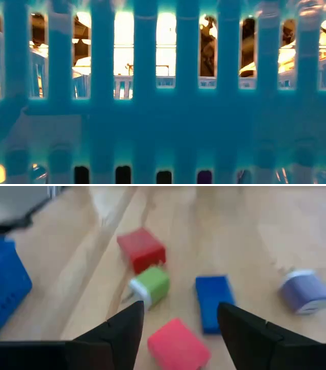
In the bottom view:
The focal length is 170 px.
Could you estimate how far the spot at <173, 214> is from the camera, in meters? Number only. 0.31
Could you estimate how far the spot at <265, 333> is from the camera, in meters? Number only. 0.06
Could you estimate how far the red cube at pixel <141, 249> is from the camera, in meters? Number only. 0.20
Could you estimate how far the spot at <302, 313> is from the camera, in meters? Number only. 0.16
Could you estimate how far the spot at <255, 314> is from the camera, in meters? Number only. 0.17
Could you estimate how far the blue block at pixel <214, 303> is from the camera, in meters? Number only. 0.16
